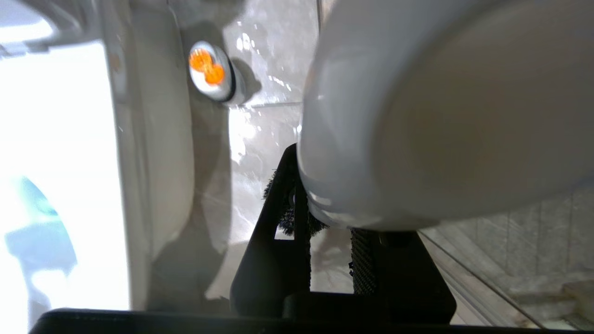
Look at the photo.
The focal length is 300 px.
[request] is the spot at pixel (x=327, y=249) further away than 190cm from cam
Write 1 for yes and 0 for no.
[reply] 0
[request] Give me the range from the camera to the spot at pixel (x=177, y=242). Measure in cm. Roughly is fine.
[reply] 74cm
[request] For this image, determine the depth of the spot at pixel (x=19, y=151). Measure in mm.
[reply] 280mm
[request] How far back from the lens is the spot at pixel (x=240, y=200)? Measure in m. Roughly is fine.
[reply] 0.73m
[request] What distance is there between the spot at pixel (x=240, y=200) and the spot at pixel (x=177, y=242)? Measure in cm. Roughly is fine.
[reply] 19cm
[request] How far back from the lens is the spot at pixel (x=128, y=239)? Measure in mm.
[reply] 303mm
